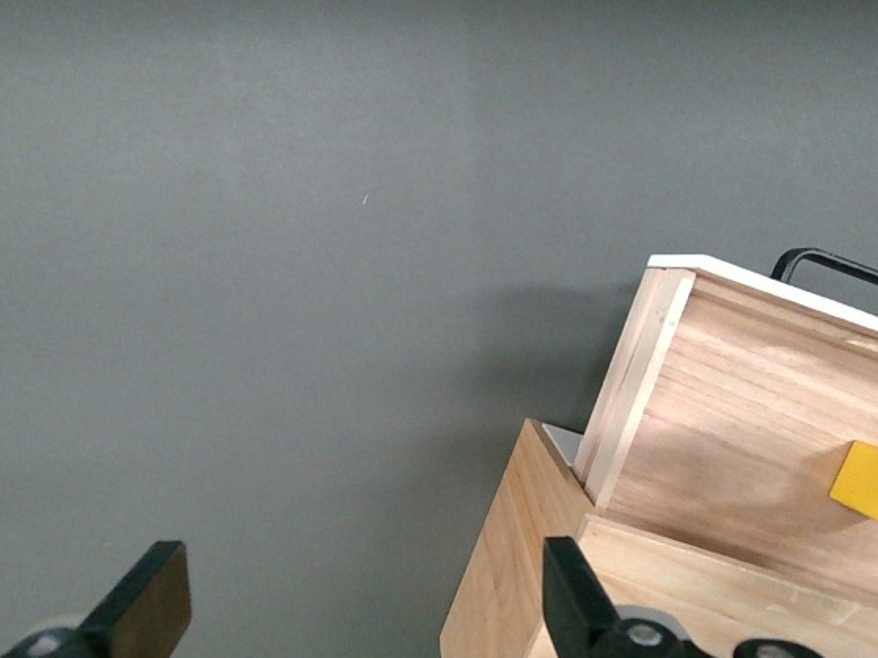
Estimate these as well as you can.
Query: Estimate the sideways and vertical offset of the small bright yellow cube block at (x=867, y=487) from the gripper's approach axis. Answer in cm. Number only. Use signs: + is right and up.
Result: [34.9, -6.4]
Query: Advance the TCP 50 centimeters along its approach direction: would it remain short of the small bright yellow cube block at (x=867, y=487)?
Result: no
